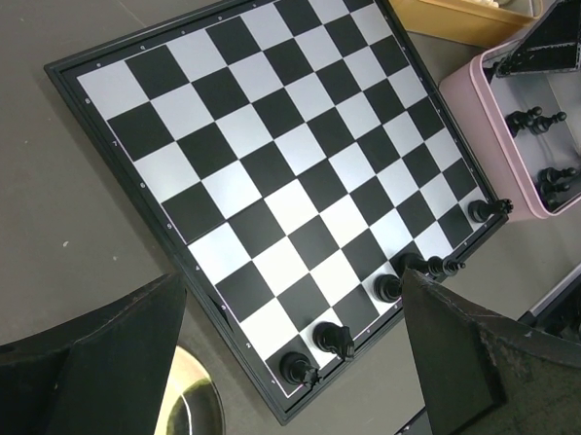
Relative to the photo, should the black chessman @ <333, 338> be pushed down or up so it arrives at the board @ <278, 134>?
up
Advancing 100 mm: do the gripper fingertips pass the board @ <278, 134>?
no
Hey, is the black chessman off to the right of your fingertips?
yes
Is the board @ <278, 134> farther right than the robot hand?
no
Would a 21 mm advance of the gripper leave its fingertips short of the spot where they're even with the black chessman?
yes
